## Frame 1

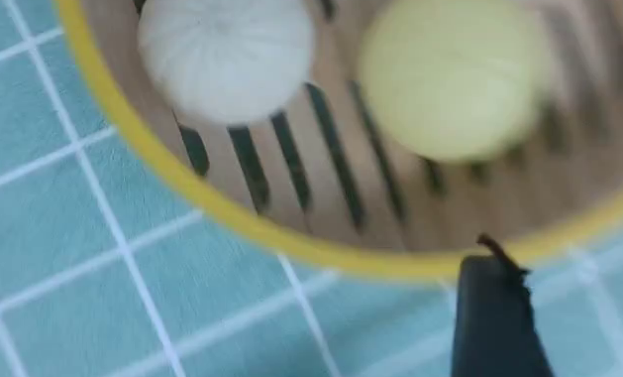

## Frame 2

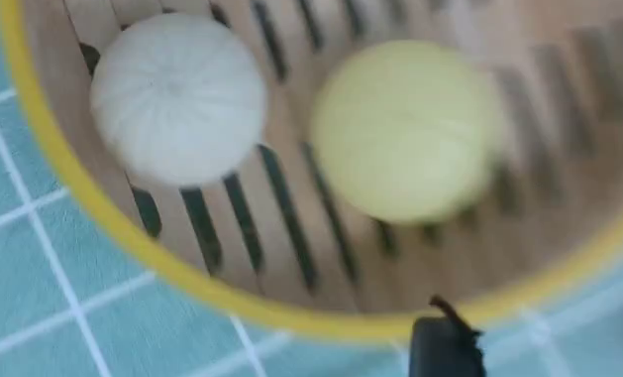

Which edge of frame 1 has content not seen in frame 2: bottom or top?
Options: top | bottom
bottom
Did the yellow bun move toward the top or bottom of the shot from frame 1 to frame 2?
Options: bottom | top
bottom
